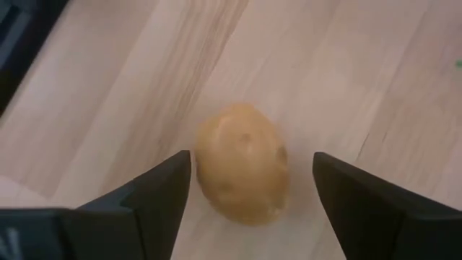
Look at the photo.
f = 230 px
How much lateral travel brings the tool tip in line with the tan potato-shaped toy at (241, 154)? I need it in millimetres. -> Probably 6 mm to the left.
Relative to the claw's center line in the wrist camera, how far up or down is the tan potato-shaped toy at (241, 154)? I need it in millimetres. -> You need 13 mm up.
